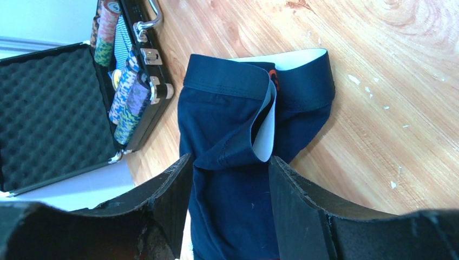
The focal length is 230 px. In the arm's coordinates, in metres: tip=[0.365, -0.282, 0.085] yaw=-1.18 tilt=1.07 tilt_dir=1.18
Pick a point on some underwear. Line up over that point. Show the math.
Underwear: pixel (255, 100)
Where the gripper would land: (242, 156)
Offset right in the image ≈ -0.027 m, ignoring height (the point only appears right of the landing spot because of the viewpoint)
Offset up in the image ≈ 0.034 m
Image right, in the arm's axes = (cos(yaw), sin(yaw)) = (cos(-1.18), sin(-1.18)) = (0.381, -0.925)
Image up, in the arm's axes = (-sin(yaw), cos(yaw)) = (0.925, 0.381)
Move = offset right × image right + offset up × image up = -0.027 × (0.381, -0.925) + 0.034 × (0.925, 0.381) = (0.021, 0.038) m
Target = tip + move = (0.365, -0.282) + (0.021, 0.038) = (0.386, -0.244) m
Length of the move = √(0.021² + 0.038²) = 0.043 m
Lined up before the move (within 0.02 m)? 0.043 ≥ 0.02, so no
